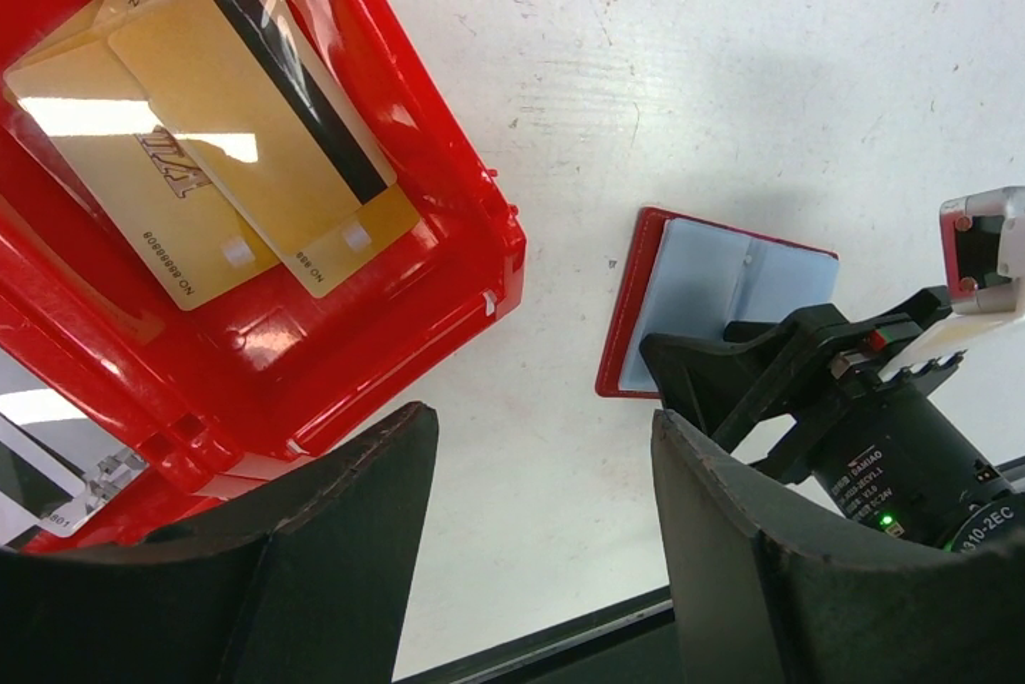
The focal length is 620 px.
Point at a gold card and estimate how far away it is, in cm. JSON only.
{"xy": [80, 96], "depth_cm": 19.2}
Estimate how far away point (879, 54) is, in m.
0.365
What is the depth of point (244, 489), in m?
0.207
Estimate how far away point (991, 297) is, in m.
0.200
